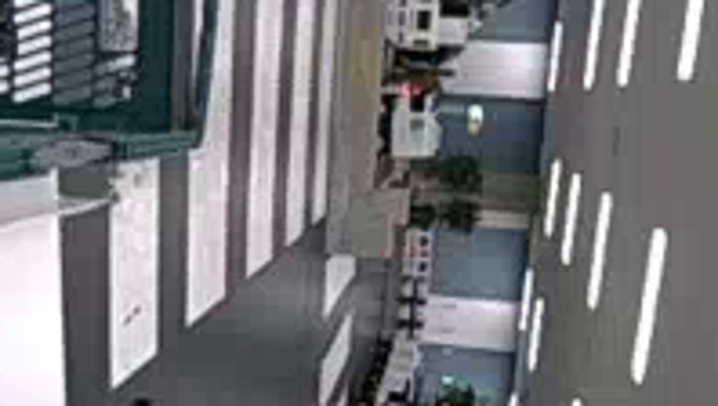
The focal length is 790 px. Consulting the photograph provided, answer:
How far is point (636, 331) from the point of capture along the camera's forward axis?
21.841ft

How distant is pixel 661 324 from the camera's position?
5.93m

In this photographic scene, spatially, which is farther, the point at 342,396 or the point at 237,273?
the point at 342,396

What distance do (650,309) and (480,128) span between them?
676.0cm

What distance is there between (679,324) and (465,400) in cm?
556.5

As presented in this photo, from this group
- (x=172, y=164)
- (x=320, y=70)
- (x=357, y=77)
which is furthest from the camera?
(x=357, y=77)

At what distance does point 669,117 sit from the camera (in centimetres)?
648.6

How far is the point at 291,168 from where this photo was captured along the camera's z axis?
511.3cm

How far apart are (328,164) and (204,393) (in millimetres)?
3280

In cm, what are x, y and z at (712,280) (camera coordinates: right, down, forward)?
(219.4, 49.8, 501.2)

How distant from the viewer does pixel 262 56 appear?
4.15 meters

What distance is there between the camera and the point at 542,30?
12.47 metres

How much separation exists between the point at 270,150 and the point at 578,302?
587.6cm

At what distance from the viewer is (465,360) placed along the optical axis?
12.65m

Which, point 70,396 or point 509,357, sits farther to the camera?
point 509,357

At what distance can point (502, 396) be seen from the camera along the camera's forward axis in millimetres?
12542

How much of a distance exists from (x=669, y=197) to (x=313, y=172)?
109.01 inches

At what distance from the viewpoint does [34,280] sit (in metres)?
0.58

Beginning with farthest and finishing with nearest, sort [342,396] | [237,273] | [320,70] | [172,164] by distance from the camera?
[342,396], [320,70], [237,273], [172,164]

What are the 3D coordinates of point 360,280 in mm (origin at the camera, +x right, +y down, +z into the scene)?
(8, 962, 9553)

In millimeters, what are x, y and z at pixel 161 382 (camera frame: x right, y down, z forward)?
(-771, 700, 2972)

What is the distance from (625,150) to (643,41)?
40.33 inches

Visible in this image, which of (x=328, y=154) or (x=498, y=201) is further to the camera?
(x=498, y=201)
